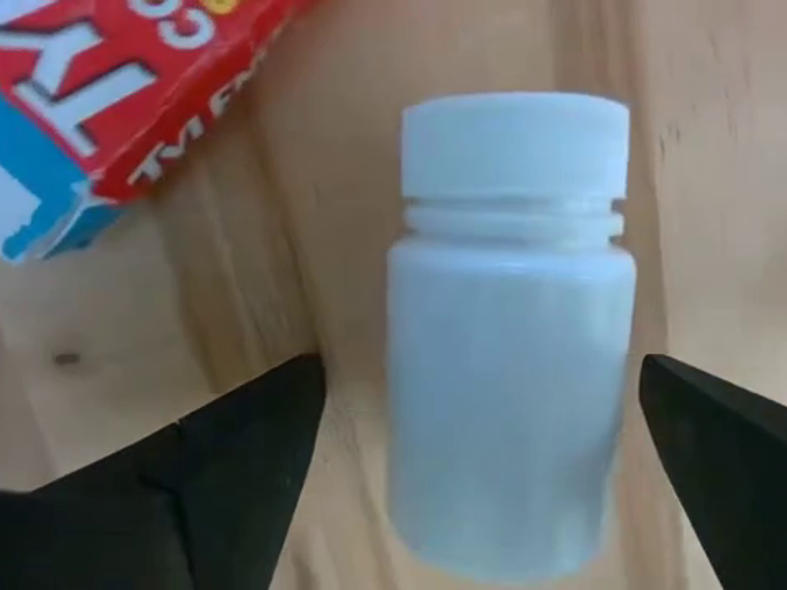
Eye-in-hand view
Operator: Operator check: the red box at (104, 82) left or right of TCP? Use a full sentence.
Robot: Aligning the TCP with the red box at (104, 82) requires a shift to the left.
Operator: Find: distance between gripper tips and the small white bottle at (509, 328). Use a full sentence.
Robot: The straight-line distance between the gripper tips and the small white bottle at (509, 328) is 3.2 cm.
